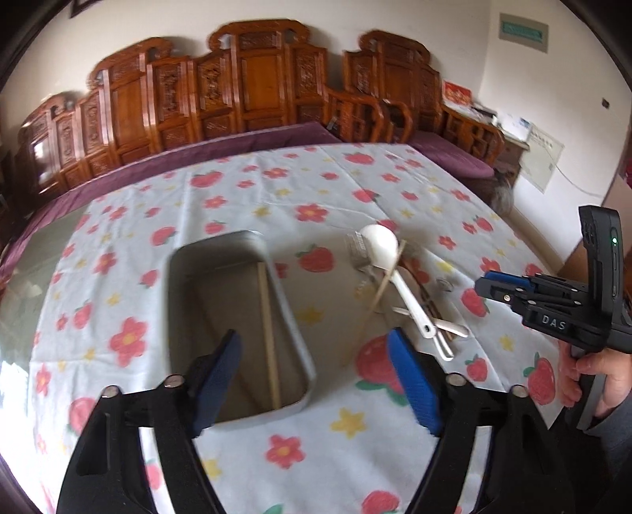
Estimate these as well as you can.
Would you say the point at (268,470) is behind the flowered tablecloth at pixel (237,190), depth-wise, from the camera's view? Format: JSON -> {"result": false}
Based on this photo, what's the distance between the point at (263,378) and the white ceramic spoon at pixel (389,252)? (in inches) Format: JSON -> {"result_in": 8.8}
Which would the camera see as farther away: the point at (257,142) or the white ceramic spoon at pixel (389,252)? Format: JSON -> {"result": "point at (257,142)"}
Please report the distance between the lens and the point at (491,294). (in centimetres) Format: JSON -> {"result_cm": 18.2}
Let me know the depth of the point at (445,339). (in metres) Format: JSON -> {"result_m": 0.253}
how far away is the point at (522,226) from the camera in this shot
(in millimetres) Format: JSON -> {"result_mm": 1309}
